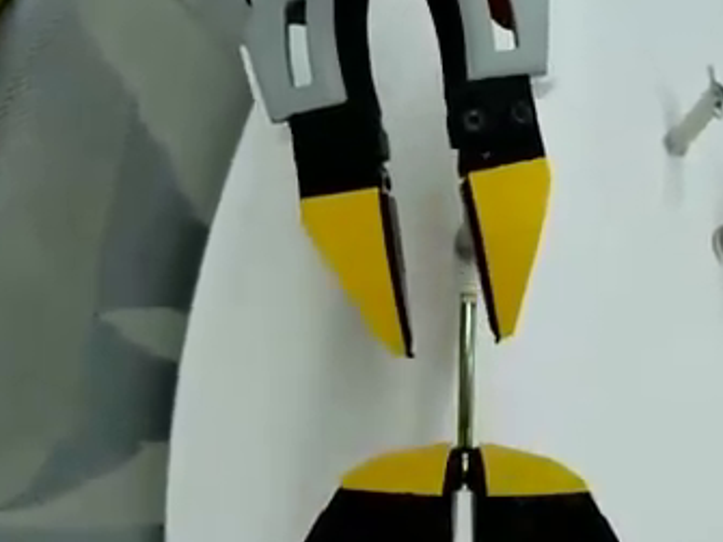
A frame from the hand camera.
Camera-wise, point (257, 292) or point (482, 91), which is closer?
point (482, 91)
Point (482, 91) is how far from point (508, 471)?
9.0 centimeters
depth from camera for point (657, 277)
21.6 centimeters
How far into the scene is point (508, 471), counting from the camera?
9.1 centimeters
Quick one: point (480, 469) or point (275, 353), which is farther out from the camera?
point (275, 353)
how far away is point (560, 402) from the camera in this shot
20.9 centimeters
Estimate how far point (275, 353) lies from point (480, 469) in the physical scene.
16.1 centimeters
